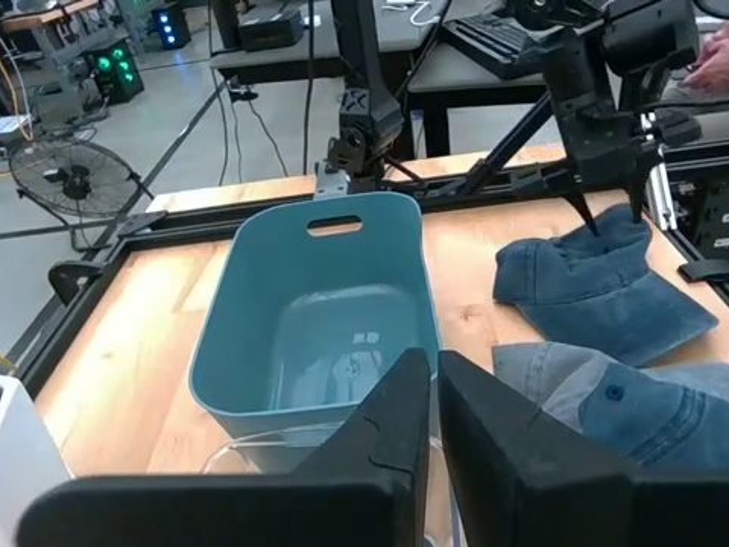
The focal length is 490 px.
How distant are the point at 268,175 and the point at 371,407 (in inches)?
120.95

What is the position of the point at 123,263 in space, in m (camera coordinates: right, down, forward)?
(-0.349, -0.014, 0.723)

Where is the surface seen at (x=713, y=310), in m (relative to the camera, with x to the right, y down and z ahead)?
(0.349, 0.037, 0.477)

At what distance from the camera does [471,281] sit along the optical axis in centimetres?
57.8

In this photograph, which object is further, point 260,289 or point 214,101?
point 214,101

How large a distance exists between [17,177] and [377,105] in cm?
252.9

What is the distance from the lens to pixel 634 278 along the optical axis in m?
0.458

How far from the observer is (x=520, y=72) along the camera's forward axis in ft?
3.082

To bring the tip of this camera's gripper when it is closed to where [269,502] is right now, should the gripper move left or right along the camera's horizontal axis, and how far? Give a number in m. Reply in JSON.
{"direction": "left", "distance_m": 0.020}

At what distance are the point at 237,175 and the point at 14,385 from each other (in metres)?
2.916

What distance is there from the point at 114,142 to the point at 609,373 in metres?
4.386

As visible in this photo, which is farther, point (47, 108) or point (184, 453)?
point (47, 108)

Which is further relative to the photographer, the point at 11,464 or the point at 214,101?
the point at 214,101

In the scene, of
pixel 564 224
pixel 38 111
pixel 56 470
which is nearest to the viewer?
pixel 56 470

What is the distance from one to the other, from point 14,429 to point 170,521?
0.374 meters

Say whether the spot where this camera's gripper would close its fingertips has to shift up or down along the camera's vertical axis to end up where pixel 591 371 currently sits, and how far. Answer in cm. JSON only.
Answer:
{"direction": "down", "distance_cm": 5.2}

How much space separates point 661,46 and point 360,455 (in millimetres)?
465

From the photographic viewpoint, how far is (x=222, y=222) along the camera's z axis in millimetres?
752

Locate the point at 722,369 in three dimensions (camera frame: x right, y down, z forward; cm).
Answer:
(26.6, 7.2, 35.4)

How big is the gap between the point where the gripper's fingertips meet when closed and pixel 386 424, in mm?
40

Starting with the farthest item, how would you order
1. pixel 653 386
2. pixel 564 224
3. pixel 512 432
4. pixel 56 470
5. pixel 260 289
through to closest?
pixel 564 224, pixel 260 289, pixel 56 470, pixel 653 386, pixel 512 432

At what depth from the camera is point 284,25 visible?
1050mm

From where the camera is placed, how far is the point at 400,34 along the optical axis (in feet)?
3.399

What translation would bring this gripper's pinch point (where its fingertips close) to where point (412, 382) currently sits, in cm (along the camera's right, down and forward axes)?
(-0.5, -0.1, -2.3)

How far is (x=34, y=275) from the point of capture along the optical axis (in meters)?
2.499

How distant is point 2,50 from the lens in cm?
419.8

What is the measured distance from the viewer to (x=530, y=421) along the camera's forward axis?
0.227ft
